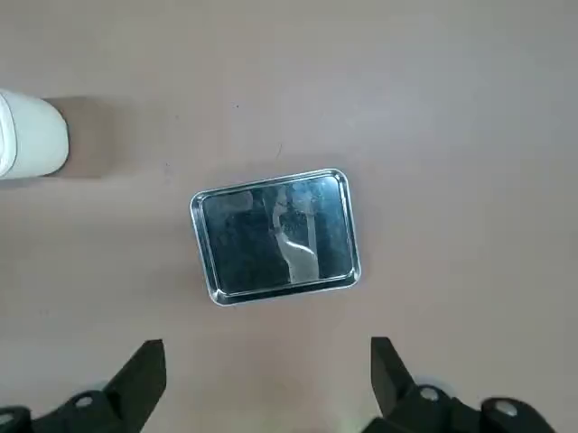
- estimated depth of the spot at pixel x=430, y=419: 8.5 cm
- the spot at pixel x=464, y=169 observed depth: 57.5 cm
- est. distance the spot at pixel x=442, y=188 to the spot at pixel x=416, y=299: 19.8 cm
